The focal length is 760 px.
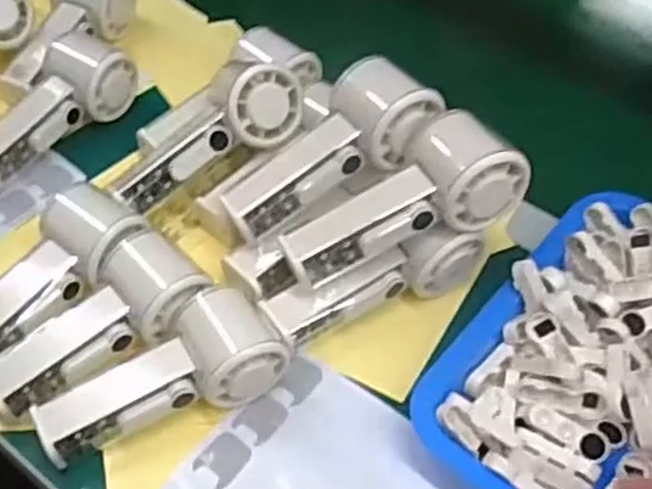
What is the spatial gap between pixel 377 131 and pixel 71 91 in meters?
0.260

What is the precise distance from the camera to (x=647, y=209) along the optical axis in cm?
56.4

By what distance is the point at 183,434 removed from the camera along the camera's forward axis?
0.452 m

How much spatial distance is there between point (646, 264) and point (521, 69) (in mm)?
424

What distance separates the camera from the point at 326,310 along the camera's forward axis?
500 mm

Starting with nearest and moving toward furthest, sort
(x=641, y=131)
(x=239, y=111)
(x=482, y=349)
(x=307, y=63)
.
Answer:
(x=482, y=349), (x=239, y=111), (x=307, y=63), (x=641, y=131)

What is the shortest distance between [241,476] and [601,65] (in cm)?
63.7

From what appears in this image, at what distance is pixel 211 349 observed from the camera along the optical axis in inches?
17.50

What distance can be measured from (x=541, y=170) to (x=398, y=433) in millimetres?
507

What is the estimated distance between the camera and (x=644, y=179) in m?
0.858

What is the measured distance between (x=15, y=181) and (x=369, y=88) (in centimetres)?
27.9

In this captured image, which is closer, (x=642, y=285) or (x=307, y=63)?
(x=642, y=285)

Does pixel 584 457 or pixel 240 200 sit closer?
pixel 584 457

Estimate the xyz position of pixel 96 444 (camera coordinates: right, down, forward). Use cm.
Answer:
(-13.9, 12.2, 44.2)

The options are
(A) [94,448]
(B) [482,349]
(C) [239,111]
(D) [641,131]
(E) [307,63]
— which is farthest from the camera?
(D) [641,131]

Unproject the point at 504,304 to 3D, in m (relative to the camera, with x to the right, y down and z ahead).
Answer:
(0.113, 0.040, 0.510)

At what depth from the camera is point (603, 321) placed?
50.7cm

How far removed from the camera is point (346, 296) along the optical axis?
1.652 ft

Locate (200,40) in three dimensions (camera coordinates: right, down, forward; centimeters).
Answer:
(-11.9, -18.9, 71.9)

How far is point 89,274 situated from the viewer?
0.491 meters

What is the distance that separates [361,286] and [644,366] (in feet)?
0.597

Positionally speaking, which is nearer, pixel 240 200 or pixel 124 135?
pixel 240 200

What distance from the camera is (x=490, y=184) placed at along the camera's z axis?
0.481 m
